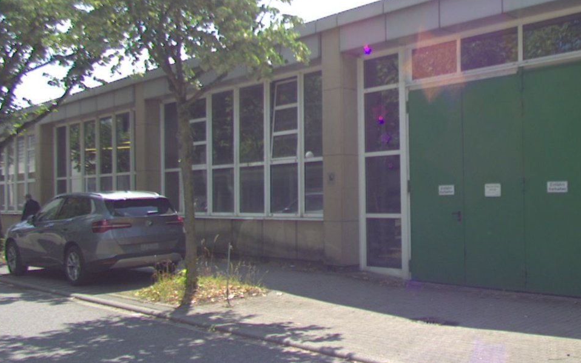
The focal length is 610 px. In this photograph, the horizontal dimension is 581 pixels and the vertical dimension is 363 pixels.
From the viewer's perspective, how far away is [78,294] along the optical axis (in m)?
10.7

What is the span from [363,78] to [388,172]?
194 cm

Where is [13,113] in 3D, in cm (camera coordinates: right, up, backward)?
(-713, 174, -1731)

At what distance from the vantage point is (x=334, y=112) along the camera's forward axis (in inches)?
454

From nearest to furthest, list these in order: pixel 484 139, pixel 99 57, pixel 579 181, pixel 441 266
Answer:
1. pixel 579 181
2. pixel 484 139
3. pixel 441 266
4. pixel 99 57

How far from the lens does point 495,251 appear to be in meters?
9.35

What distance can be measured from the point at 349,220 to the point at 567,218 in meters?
4.24

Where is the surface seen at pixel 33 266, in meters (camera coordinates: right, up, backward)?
(-4.95, -1.62, -12.85)

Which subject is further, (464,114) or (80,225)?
(80,225)

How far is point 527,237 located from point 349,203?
3617 millimetres

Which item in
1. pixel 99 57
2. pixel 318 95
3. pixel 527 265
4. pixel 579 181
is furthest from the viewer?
pixel 99 57

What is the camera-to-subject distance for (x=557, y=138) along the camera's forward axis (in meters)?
8.54

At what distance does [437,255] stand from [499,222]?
1.38m

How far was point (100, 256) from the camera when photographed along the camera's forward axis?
1100cm

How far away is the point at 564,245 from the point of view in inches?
332

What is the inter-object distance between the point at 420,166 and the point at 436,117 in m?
0.90

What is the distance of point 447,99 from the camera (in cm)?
1010

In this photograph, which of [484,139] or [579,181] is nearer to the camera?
[579,181]

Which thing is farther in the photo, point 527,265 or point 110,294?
point 110,294

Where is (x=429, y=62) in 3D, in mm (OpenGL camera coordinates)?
(3207, 2678, -13675)

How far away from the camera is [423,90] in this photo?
10530 mm

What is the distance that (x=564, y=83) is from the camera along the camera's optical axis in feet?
27.8

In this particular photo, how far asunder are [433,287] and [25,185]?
793 inches
